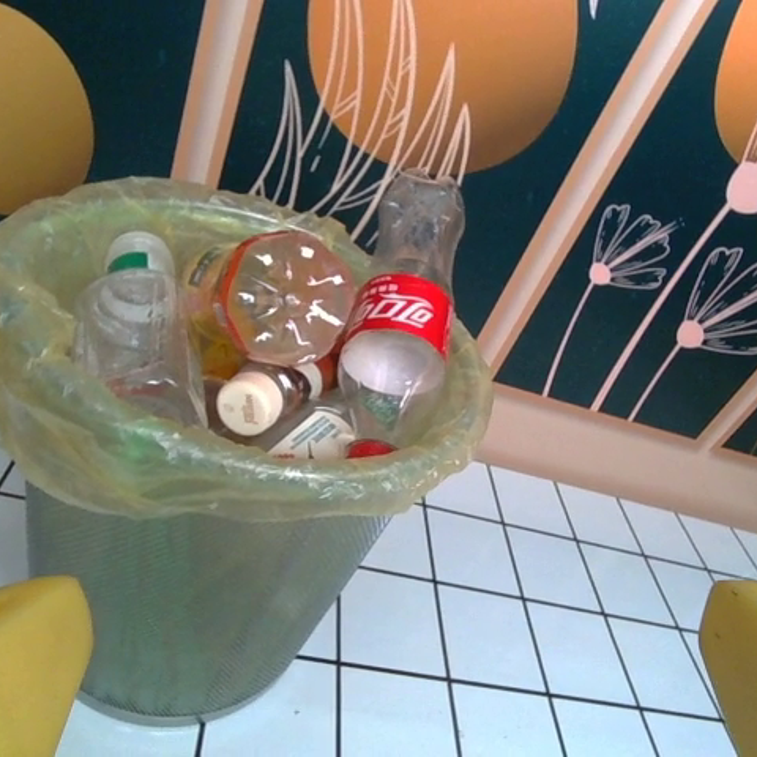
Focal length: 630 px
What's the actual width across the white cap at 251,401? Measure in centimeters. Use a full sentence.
The physical width of the white cap at 251,401 comes out to 3.5 centimeters.
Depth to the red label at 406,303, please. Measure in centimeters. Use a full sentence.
In camera coordinates, the red label at 406,303 has a depth of 35.7 centimeters.
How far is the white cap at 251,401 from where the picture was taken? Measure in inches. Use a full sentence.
In camera coordinates, the white cap at 251,401 has a depth of 12.8 inches.
